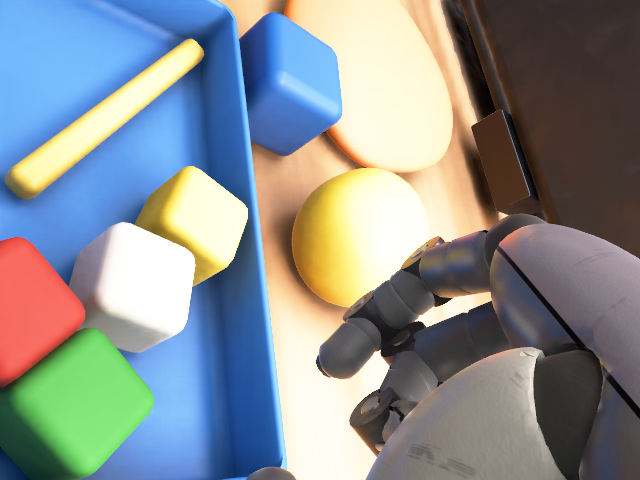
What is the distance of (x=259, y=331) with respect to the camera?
0.24 metres

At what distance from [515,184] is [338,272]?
0.24 meters

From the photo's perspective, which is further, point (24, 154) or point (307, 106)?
point (307, 106)

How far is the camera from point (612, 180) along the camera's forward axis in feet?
1.39

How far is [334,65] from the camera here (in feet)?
1.04

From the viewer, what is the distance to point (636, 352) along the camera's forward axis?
7.2 centimetres

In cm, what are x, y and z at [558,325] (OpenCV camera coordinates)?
(3.3, 1.2, 8.5)

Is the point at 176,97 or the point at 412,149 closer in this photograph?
the point at 176,97

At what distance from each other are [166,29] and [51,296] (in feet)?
0.57

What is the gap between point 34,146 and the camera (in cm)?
23.0

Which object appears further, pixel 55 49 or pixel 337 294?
pixel 337 294

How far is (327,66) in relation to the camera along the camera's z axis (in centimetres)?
31.3

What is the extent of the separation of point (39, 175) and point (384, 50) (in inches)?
9.94

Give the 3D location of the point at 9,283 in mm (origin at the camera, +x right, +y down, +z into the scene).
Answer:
(-86, 12, 169)

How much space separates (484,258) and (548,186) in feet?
1.19

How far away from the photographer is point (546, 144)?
1.517 feet

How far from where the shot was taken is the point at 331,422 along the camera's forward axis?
289 mm

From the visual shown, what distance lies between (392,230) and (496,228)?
166 mm

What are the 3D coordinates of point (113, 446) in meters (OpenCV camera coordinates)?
(-0.059, 0.059, 0.174)

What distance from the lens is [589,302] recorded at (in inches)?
3.29

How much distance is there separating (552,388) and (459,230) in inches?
15.37

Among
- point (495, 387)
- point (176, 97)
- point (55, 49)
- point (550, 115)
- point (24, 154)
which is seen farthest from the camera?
point (550, 115)

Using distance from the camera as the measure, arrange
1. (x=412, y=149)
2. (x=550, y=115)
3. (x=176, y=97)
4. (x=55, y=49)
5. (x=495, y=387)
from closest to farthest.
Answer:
1. (x=495, y=387)
2. (x=55, y=49)
3. (x=176, y=97)
4. (x=412, y=149)
5. (x=550, y=115)
